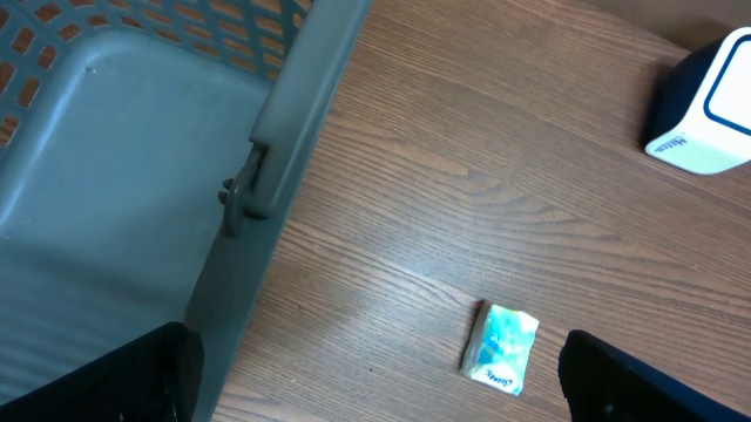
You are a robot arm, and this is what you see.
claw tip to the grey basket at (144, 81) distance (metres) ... 0.401
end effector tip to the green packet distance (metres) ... 0.294
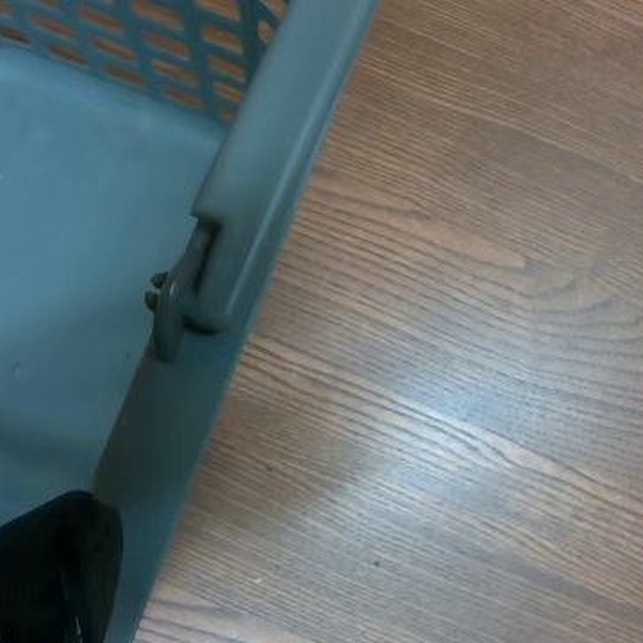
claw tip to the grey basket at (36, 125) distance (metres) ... 0.399
